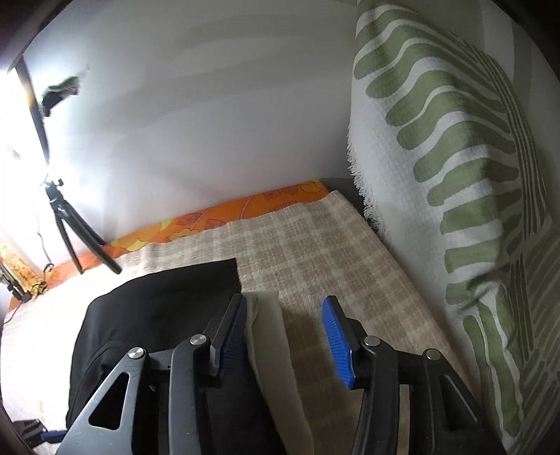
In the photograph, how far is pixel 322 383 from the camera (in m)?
0.18

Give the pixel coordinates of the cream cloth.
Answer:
(270,336)

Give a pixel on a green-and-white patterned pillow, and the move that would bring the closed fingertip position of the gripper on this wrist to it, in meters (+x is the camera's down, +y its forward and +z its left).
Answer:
[455, 175], offset (-0.116, 0.053, -0.201)

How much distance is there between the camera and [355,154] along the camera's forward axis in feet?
1.02

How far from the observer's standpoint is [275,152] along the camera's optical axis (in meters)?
0.35

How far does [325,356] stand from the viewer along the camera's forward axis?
196 millimetres

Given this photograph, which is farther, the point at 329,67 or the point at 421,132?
the point at 329,67

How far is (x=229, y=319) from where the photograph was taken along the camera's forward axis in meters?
0.09

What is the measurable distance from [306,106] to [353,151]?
0.346 ft

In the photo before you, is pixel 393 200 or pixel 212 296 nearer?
pixel 212 296

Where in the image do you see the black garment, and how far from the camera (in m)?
[158,308], 0.137 m

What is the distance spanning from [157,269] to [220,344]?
0.858ft

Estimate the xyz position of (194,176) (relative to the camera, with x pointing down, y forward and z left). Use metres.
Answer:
(-0.115, 0.335, 0.150)

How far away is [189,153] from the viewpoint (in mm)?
303

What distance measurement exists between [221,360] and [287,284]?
19.3 centimetres

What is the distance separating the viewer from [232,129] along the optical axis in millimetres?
298

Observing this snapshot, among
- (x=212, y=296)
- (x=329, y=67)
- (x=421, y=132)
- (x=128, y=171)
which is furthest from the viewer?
(x=128, y=171)

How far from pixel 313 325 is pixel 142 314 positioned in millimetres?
169

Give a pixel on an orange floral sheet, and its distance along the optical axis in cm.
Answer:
(228,217), 36.0 cm

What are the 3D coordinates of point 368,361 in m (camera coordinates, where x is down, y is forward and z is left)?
(0.045, 0.068, -0.032)

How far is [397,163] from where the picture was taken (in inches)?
10.07
